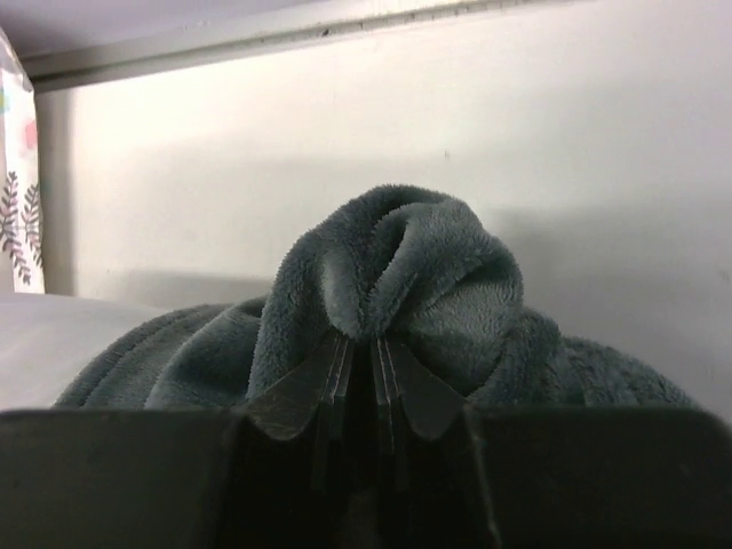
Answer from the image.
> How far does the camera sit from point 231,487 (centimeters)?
approx. 3.6 cm
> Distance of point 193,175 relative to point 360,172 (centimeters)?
approx. 15.9 cm
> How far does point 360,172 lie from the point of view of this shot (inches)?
approx. 12.8 in
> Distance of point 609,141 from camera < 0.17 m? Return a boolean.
false
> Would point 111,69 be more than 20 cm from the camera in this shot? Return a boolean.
true
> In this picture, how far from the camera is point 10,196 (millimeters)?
approx. 427 mm
